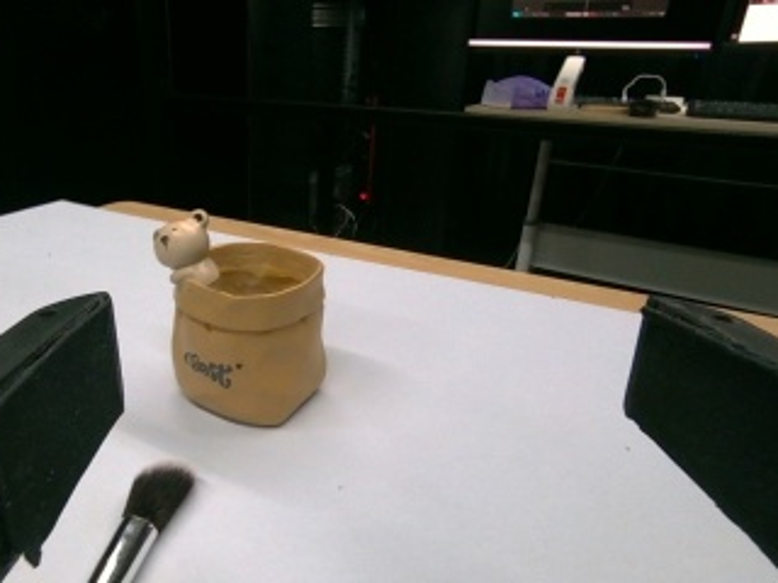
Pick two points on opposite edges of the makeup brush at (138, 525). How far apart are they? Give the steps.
Actual size ≈ 1.6 cm
Opposite edges: (122, 515), (157, 538)
Apparent size = √((157 - 122)² + (538 - 515)²) = 42 px
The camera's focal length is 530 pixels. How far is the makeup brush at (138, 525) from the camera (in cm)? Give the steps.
Distance from the camera = focal length · actual size / apparent size = 530 · 1.6 / 42 = 20.2 cm
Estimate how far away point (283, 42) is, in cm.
148.1
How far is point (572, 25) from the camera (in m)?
1.328
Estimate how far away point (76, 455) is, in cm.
7.5
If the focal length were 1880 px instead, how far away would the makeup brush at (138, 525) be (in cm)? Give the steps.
Distance from the camera = focal length · actual size / apparent size = 1880 · 1.6 / 42 = 71.6 cm
